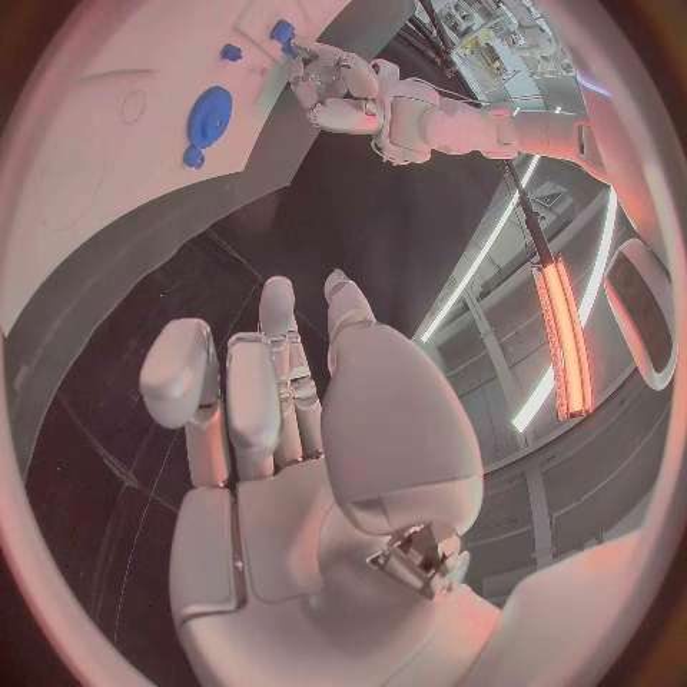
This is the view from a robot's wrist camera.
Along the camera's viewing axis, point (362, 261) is 1100 mm out.
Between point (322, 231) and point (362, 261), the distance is 281 mm.
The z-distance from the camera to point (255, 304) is 806 mm.
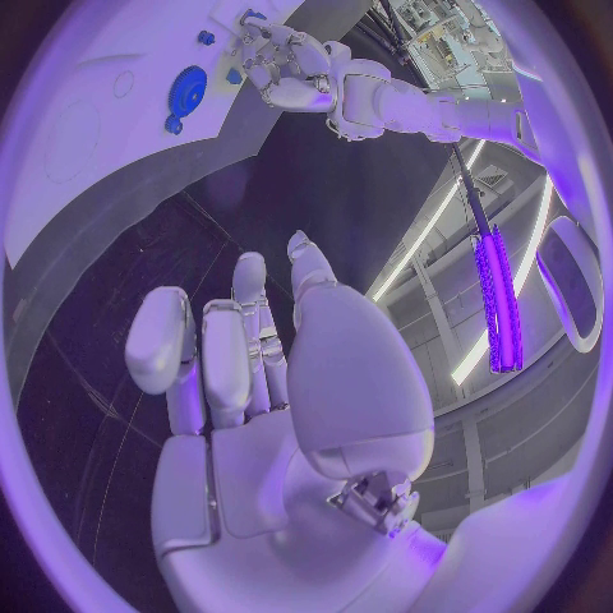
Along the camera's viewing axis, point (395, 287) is 3268 mm out.
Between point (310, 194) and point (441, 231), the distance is 3438 mm.
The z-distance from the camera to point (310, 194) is 984 mm.
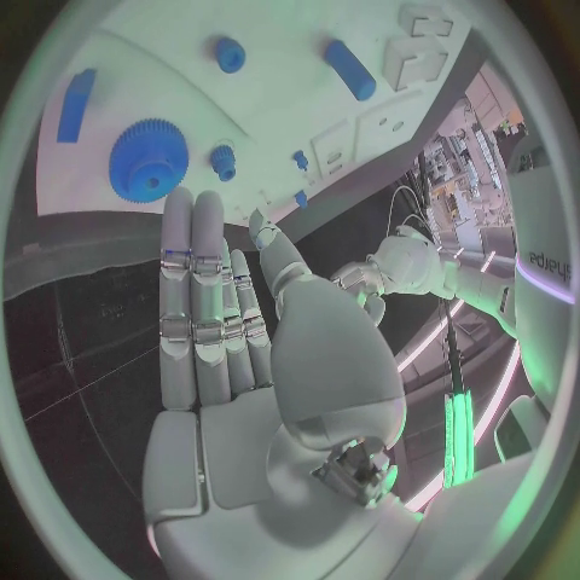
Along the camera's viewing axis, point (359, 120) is 150 mm out.
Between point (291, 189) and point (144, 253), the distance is 255 mm.
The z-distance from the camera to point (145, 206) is 119 mm.
